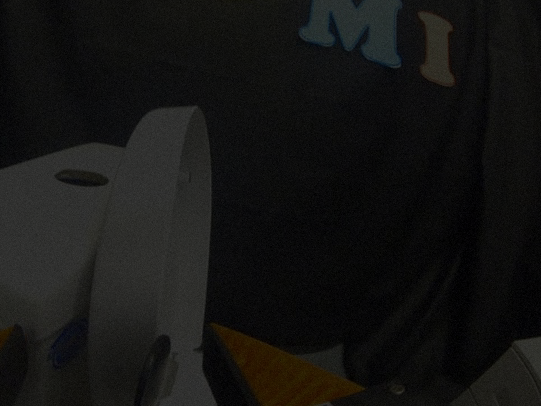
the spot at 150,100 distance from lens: 921 millimeters
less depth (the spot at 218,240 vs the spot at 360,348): The spot at 218,240
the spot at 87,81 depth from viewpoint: 852 millimeters
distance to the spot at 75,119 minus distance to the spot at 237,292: -220 millimeters
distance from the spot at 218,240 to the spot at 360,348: 709 millimeters
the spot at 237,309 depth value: 1095 millimeters
